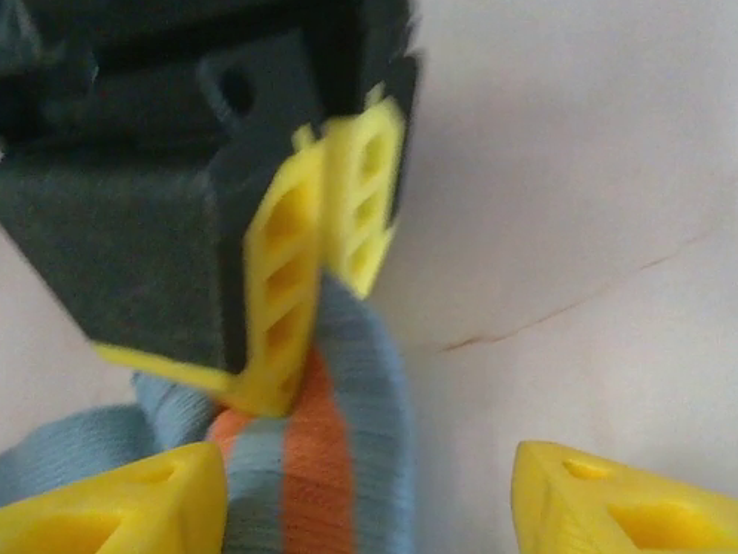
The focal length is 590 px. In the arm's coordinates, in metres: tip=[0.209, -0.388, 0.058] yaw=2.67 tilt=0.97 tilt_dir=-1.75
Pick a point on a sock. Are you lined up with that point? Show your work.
Sock: pixel (328, 495)
Going straight down, the gripper lands at: (392, 479)
Offset right in the image ~ -0.008 m
Offset up in the image ~ -0.003 m
Image right, in the arm's axes = (cos(yaw), sin(yaw)) = (cos(2.67), sin(2.67)) = (-0.891, 0.454)
Image up, in the arm's axes = (-sin(yaw), cos(yaw)) = (-0.454, -0.891)
Move = offset right * image right + offset up * image up = -0.008 * (-0.891, 0.454) + (-0.003) * (-0.454, -0.891) = (0.008, -0.001) m
Goal = tip + move = (0.209, -0.388) + (0.008, -0.001) = (0.217, -0.389) m
Length of the move = sqrt(0.008**2 + (-0.001)**2) = 0.008 m
Lined up (within 0.02 m)? 0.008 < 0.02, so yes
